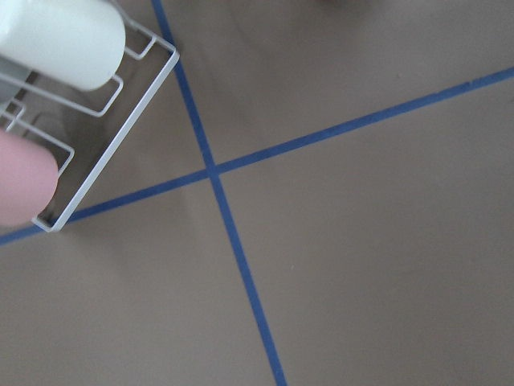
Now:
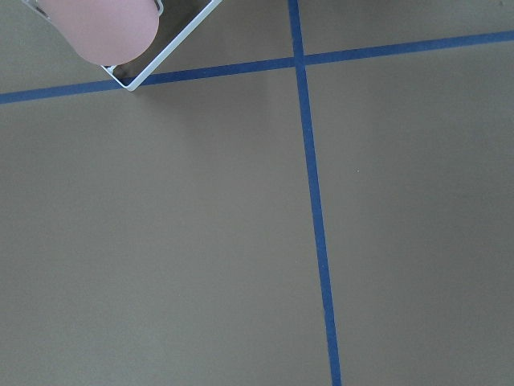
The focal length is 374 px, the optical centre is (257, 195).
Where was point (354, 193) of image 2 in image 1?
[292, 291]
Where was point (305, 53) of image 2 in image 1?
[216, 163]
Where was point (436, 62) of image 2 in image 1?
[346, 145]
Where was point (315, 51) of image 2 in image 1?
[225, 159]
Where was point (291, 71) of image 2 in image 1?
[206, 182]
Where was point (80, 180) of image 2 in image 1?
[23, 327]
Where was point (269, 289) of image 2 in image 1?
out of view
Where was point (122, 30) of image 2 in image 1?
[16, 198]
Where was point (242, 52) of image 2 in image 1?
[157, 174]
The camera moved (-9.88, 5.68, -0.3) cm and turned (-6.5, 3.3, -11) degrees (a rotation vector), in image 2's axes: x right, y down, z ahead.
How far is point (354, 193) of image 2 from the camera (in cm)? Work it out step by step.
Same point in image 1: (292, 291)
Lens distortion: small
Corrected for the turn = (292, 291) rotated by (6.5, -3.3, 11) degrees = (255, 250)
Shift in x = 255 - 354 = -99 px
Pixels from centre = 255 - 257 = -2 px
Depth = (focal length * move right - pixels from centre * move ahead) / shift = (374 * (-9.88) - (-2) * (-0.3)) / (-99) = (-3695.12 - 0.6) / (-99) = -3695.72 / (-99) = 37.3 cm
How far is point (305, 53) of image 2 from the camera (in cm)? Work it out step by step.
Same point in image 1: (216, 163)
Lens distortion: small
Corrected for the turn = (216, 163) rotated by (6.5, -3.3, 11) degrees = (204, 110)
Shift in x = 204 - 305 = -101 px
Pixels from centre = 204 - 257 = -53 px
Depth = (focal length * move right - pixels from centre * move ahead) / shift = (374 * (-9.88) - (-53) * (-0.3)) / (-101) = (-3695.12 - 15.9) / (-101) = -3711.02 / (-101) = 36.7 cm
